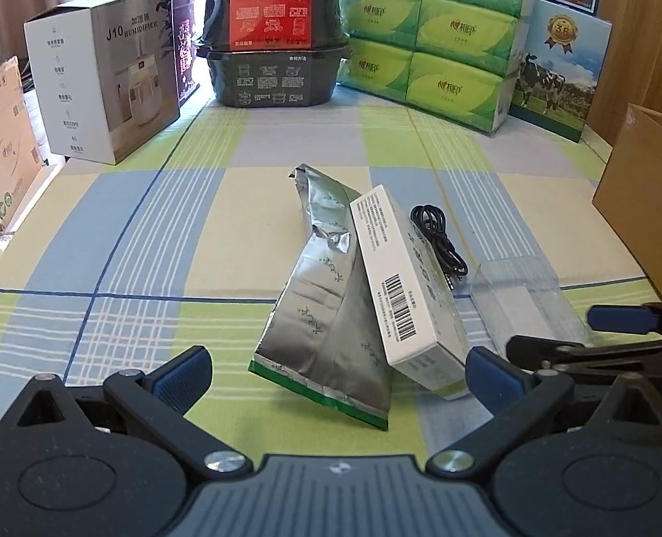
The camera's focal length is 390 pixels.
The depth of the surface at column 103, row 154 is 0.370 m.
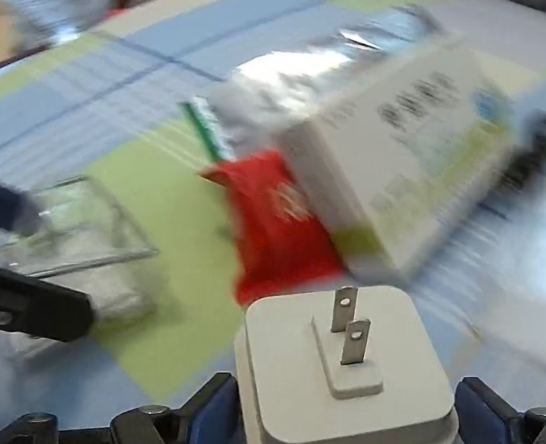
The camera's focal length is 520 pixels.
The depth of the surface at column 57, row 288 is 0.157 m.
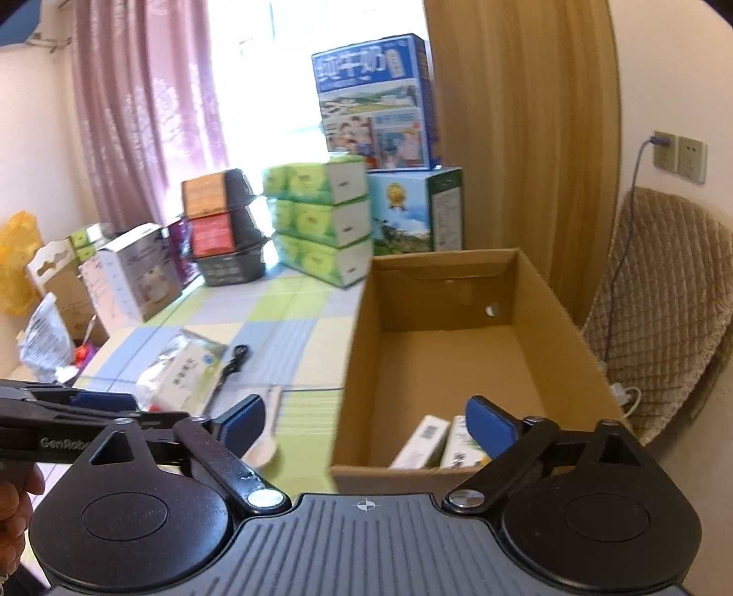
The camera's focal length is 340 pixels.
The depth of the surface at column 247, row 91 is 1.373 m.
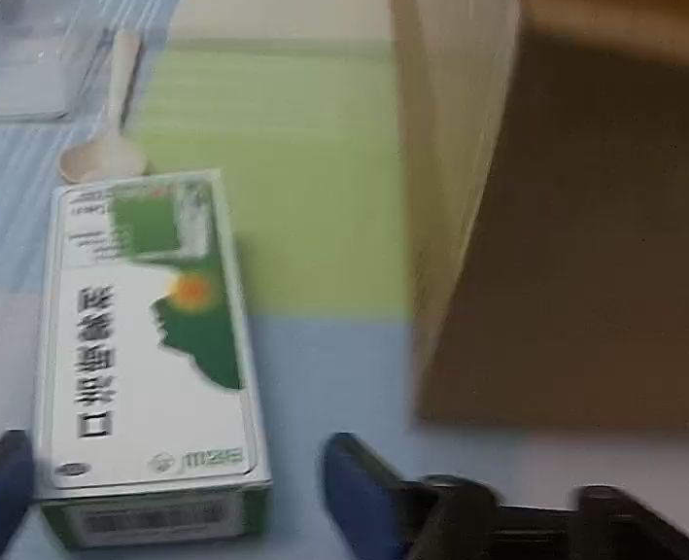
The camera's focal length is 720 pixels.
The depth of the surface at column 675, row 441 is 0.223 m.
